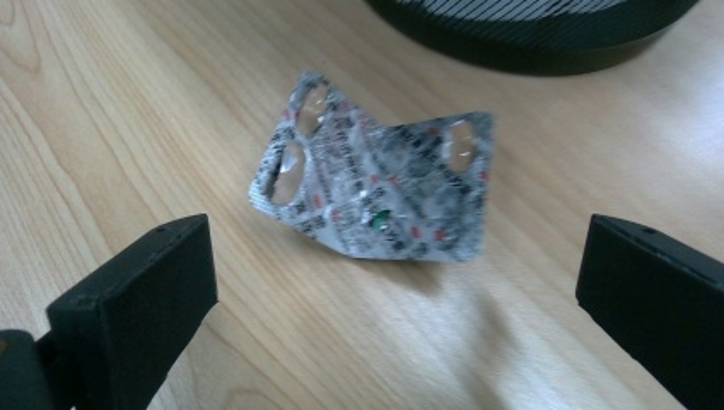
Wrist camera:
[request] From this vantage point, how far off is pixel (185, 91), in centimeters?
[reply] 16.6 centimeters.
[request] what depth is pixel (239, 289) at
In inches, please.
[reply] 5.0 inches.
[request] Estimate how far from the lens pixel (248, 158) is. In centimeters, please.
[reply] 15.0 centimeters.
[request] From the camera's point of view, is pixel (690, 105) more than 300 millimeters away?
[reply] No.
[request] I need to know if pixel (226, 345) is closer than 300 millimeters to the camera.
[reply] Yes.
